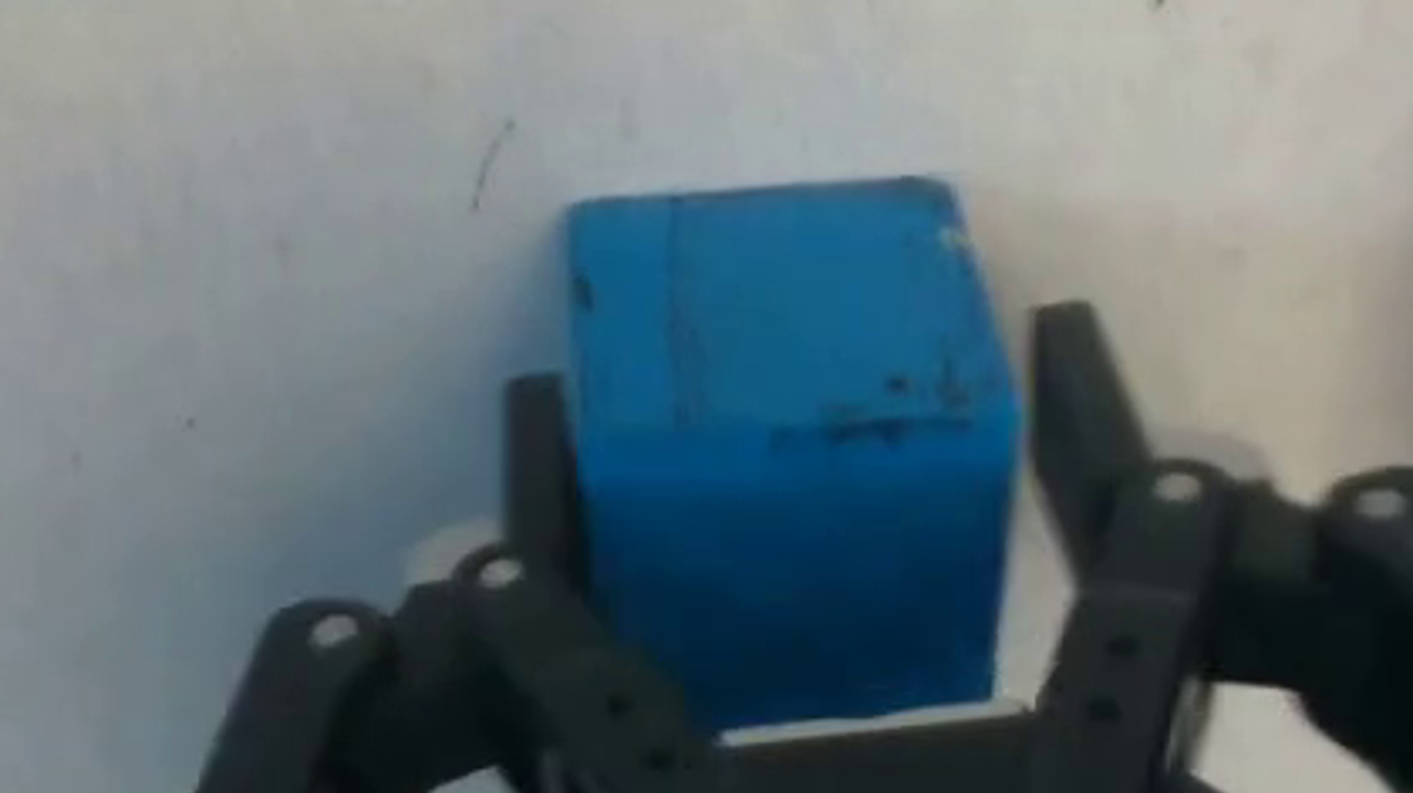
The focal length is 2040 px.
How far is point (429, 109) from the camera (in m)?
0.253
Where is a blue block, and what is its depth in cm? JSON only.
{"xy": [787, 376], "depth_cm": 23.1}
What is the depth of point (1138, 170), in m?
0.260
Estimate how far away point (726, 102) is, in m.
0.253
